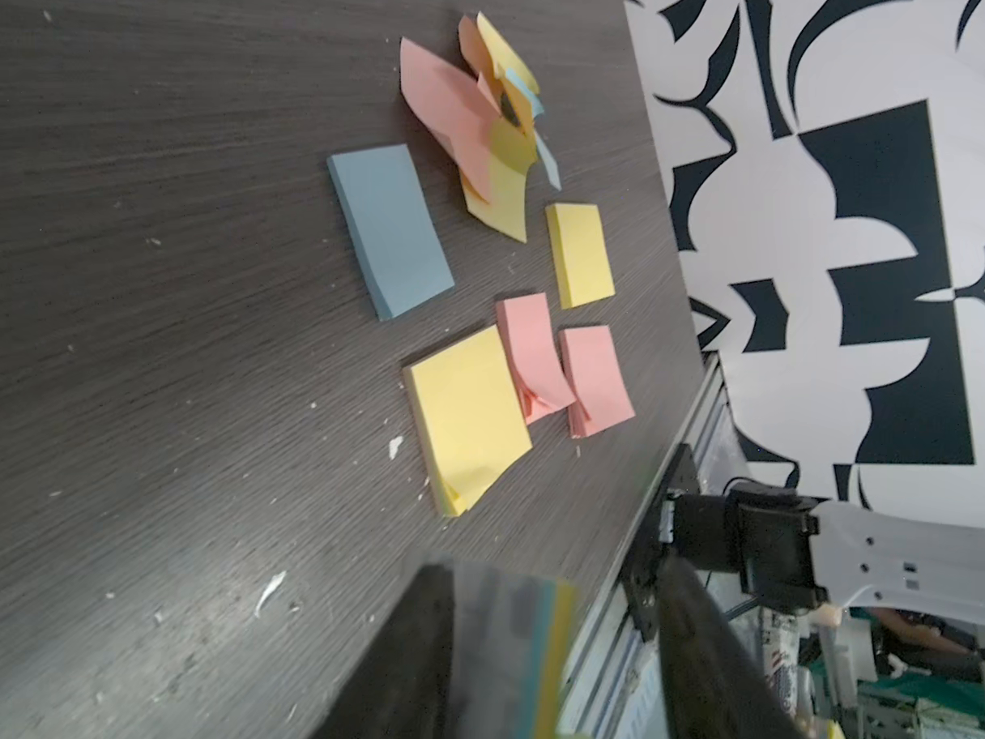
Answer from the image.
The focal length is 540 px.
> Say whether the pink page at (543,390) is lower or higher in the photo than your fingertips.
higher
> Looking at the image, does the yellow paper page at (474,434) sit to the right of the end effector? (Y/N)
N
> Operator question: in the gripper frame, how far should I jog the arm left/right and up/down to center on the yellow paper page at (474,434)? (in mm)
left by 39 mm, down by 115 mm
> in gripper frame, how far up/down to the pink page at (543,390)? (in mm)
down by 133 mm
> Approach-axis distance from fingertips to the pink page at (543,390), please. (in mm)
about 234 mm
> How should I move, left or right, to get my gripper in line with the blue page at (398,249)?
left
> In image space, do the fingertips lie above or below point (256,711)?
above
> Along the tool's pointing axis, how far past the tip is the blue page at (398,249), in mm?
about 190 mm
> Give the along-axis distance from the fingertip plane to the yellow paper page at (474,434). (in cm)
about 17.3 cm
